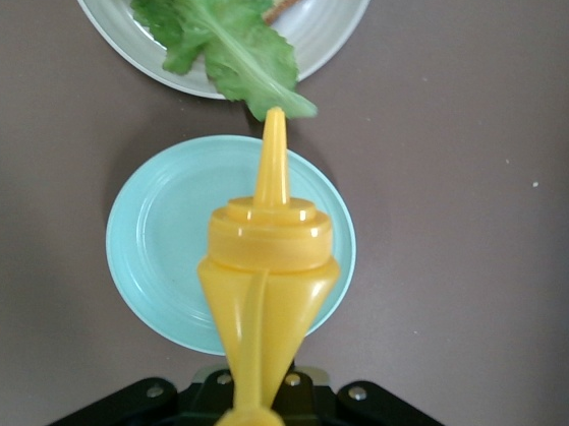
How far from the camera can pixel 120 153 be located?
0.311 meters

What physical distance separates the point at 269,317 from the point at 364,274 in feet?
0.854

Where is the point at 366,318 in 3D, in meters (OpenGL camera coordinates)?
(0.079, -0.102, -0.377)

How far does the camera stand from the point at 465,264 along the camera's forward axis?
1.173ft

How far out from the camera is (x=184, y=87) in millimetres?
267

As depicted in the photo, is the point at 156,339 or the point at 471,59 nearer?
the point at 471,59

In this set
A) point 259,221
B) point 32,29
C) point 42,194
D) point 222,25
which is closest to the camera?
point 259,221

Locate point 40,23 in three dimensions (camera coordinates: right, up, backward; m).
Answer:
(-0.170, 0.132, -0.276)

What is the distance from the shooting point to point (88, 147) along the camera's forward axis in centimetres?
30.9

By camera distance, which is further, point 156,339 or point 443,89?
point 156,339

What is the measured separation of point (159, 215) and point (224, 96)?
0.116 metres

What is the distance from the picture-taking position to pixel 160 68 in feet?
0.878

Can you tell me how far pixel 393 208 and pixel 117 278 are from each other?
23.6 cm

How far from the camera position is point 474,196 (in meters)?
0.333

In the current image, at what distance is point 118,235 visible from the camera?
0.315m

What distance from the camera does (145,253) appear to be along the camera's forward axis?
0.335 m

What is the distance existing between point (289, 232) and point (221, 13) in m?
0.181

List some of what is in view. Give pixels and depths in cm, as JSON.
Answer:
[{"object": "yellow mustard bottle", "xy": [265, 266], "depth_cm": 11.3}]
